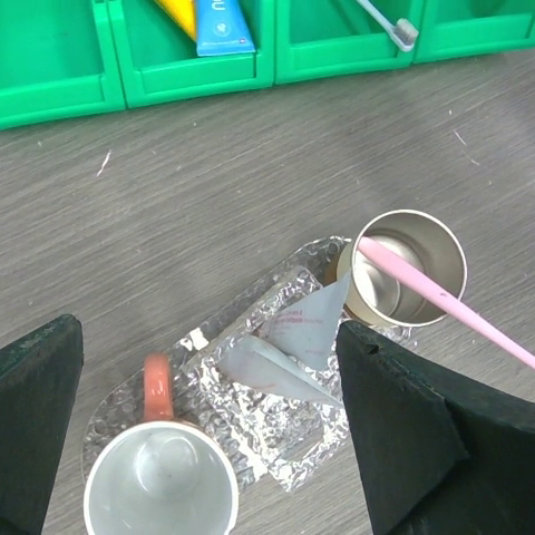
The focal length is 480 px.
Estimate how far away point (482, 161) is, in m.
0.424
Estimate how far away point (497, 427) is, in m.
0.066
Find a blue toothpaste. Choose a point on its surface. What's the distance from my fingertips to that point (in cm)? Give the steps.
Where the fingertips would meet: at (207, 328), depth ≈ 14.9 cm
Blue toothpaste: at (224, 38), depth ≈ 37.9 cm
Ahead = object depth - fingertip depth = 37.9 - 14.9 = 23.0 cm
Right of the fingertips ≈ 0.9 cm
Down from the fingertips ≈ -20.1 cm
Straight-line distance = sqrt(ahead^2 + right^2 + down^2) = sqrt(23.0^2 + 0.9^2 + (-20.1)^2) = 30.6 cm
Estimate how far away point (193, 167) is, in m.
0.403
